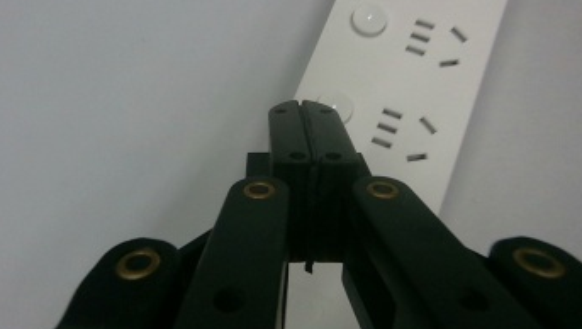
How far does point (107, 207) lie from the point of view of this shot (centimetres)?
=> Roughly 17 centimetres.
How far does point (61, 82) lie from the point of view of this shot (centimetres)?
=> Roughly 19 centimetres.
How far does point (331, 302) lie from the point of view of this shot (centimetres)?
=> Roughly 14 centimetres.
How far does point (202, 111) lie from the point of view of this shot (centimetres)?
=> Roughly 18 centimetres.
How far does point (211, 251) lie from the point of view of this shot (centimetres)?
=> Roughly 6 centimetres.
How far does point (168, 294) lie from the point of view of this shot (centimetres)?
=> Roughly 6 centimetres.
